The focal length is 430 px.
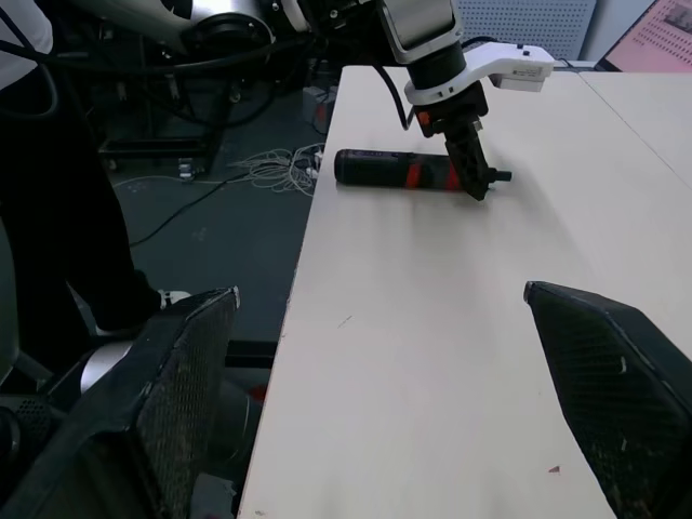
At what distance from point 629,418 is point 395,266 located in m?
0.272

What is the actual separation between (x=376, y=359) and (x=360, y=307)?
45mm

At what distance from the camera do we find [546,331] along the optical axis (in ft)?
0.310

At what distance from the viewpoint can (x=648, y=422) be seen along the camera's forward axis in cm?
6.3

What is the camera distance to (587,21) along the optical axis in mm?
1299

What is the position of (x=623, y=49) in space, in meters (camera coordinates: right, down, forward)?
(0.695, -0.518, 1.013)

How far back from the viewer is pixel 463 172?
0.387m

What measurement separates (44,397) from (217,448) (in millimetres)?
168

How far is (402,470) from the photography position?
0.730 ft

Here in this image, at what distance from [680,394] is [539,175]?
415 millimetres

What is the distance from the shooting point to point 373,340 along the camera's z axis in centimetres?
28.5

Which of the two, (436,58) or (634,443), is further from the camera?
(436,58)

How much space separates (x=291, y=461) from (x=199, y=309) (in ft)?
0.577

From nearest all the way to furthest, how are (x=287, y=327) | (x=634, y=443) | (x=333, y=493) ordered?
(x=634, y=443)
(x=333, y=493)
(x=287, y=327)

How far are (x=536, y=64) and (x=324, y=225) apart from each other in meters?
0.219

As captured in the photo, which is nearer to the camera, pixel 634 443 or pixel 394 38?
pixel 634 443

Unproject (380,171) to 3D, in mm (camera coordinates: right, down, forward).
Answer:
(41, -88, 412)

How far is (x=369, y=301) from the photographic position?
310mm

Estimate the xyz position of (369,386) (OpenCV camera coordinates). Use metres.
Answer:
(0.019, 0.076, 0.260)

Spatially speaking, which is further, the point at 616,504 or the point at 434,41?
the point at 434,41

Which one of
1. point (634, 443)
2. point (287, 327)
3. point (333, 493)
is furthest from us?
point (287, 327)

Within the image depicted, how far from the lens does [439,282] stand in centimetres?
32.3

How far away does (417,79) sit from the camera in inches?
13.57
